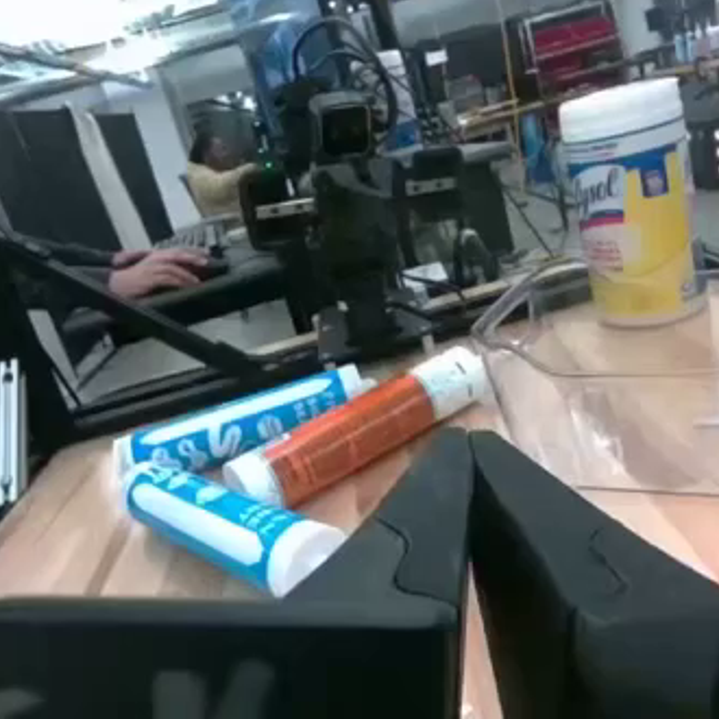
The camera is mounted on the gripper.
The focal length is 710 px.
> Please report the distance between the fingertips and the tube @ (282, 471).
approx. 40.7 centimeters
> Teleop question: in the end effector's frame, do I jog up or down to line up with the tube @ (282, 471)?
down
